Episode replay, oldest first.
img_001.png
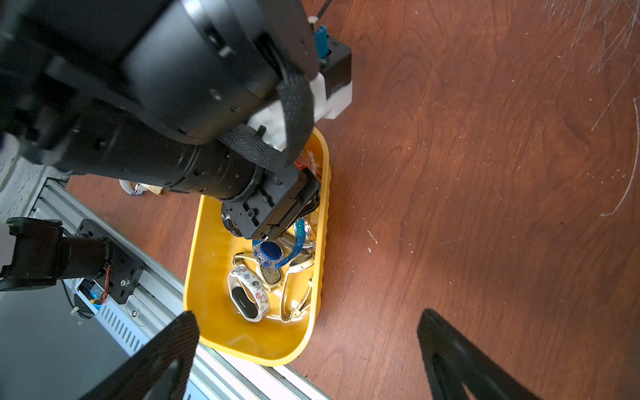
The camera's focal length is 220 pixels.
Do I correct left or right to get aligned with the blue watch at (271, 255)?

Left.

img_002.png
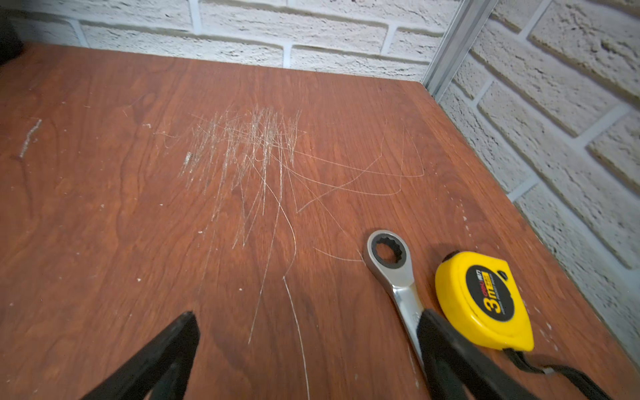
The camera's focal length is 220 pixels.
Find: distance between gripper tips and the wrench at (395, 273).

9.5 cm.

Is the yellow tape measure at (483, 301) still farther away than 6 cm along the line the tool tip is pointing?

No.

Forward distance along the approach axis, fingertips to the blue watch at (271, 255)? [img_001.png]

14.9 cm.

